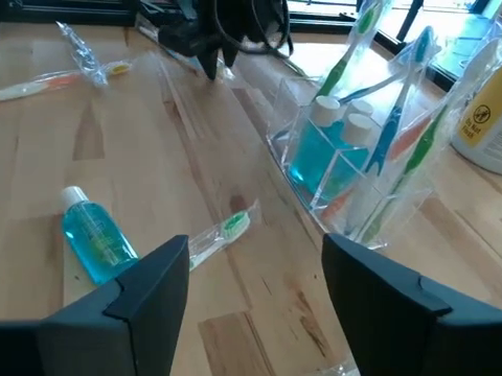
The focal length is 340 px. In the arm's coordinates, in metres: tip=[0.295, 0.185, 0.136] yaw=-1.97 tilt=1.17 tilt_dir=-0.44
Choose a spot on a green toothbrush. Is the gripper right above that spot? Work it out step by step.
Green toothbrush: pixel (367, 21)
Where the gripper would land: below the picture
Gap right in the picture: about 0.109 m
Gap up in the picture: about 0.248 m
Picture right, in the arm's axes = (cos(yaw), sin(yaw)) = (cos(-1.97), sin(-1.97)) = (-0.389, -0.921)
Picture up, in the arm's axes = (-sin(yaw), cos(yaw)) = (0.921, -0.389)
Move = gap right * picture right + gap up * picture up = 0.109 * (-0.389, -0.921) + 0.248 * (0.921, -0.389) = (0.186, -0.197) m
Target = tip + move = (0.295, 0.185) + (0.186, -0.197) = (0.481, -0.012) m
Distance to move = sqrt(0.186^2 + (-0.197)^2) = 0.271 m
Lined up (within 0.02 m)? 0.271 >= 0.02, so no
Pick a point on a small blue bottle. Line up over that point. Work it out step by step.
Small blue bottle: pixel (98, 241)
Where the gripper would land: below the picture
Gap right in the picture: about -0.093 m
Gap up in the picture: about 0.082 m
Picture right, in the arm's axes = (cos(yaw), sin(yaw)) = (cos(-1.97), sin(-1.97)) = (-0.389, -0.921)
Picture up, in the arm's axes = (-sin(yaw), cos(yaw)) = (0.921, -0.389)
Move = gap right * picture right + gap up * picture up = -0.093 * (-0.389, -0.921) + 0.082 * (0.921, -0.389) = (0.112, 0.054) m
Target = tip + move = (0.295, 0.185) + (0.112, 0.054) = (0.407, 0.239) m
Distance to move = sqrt(0.112^2 + 0.054^2) = 0.124 m
Lined up before the move (within 0.02 m)? 0.124 >= 0.02, so no
